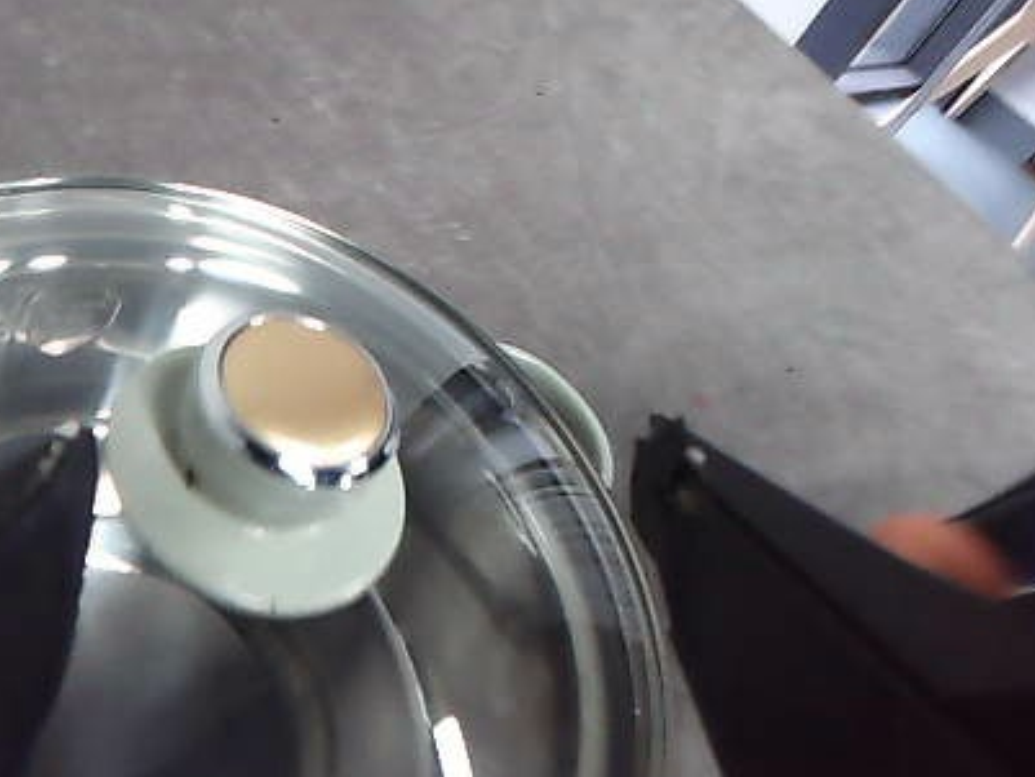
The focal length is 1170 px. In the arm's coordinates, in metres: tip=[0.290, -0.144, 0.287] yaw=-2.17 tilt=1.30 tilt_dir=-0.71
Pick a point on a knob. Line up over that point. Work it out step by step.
Knob: pixel (280, 427)
Going straight down, the gripper lands: below the picture
Gap right in the picture ≈ 0.011 m
Gap up in the picture ≈ 0.079 m
Picture right, in the arm's axes = (cos(yaw), sin(yaw)) = (cos(-2.17), sin(-2.17)) = (-0.564, -0.826)
Picture up, in the arm's axes = (-sin(yaw), cos(yaw)) = (0.826, -0.564)
Move = gap right * picture right + gap up * picture up = 0.011 * (-0.564, -0.826) + 0.079 * (0.826, -0.564) = (0.059, -0.054) m
Target = tip + move = (0.290, -0.144) + (0.059, -0.054) = (0.349, -0.198) m
Length of the move = sqrt(0.059^2 + (-0.054)^2) = 0.080 m
Lined up before the move (within 0.02 m)? 0.080 >= 0.02, so no
